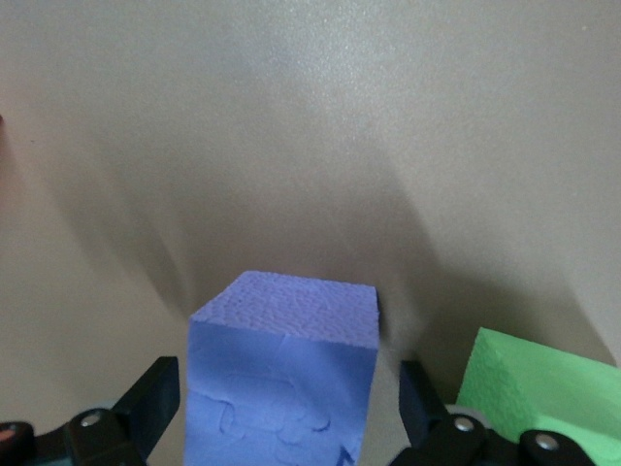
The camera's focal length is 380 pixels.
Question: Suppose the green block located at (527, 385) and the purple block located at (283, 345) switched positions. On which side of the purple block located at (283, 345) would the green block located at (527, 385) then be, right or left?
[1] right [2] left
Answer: 2

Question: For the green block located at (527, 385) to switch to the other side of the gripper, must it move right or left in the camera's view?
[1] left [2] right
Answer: 1

